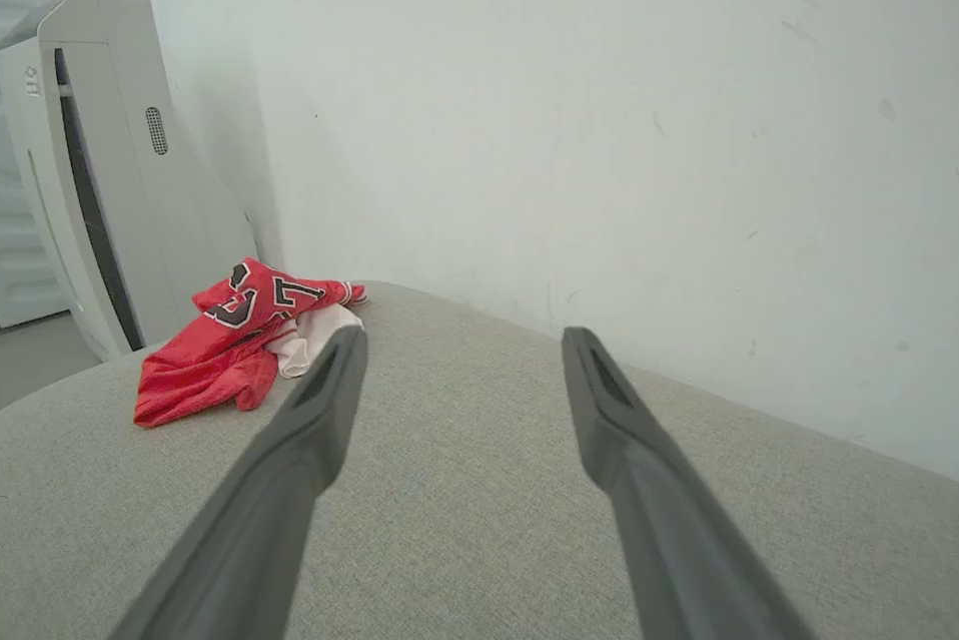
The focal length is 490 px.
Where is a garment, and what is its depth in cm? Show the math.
Position in the image: (213, 366)
Endpoints: (149, 426), (297, 280)
Span in pixels = sqrt((297 - 149)^2 + (426 - 280)^2) = 208 px
Real span: about 17.5 cm
Depth = focal length * real span / span in pixels = 490 * 17.5 / 208 = 41.2 cm
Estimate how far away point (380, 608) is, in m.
0.25
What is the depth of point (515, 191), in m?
0.69
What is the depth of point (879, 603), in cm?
24.2
